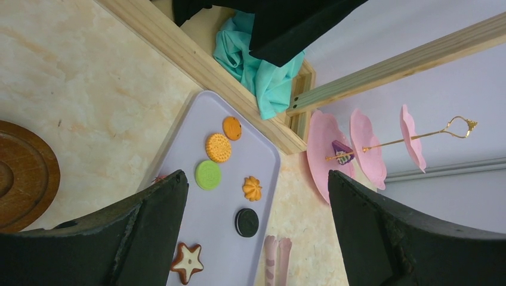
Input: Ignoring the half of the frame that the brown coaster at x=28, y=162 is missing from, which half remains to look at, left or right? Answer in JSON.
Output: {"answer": "left"}
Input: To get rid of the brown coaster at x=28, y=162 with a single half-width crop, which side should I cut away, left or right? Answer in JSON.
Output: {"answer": "left"}
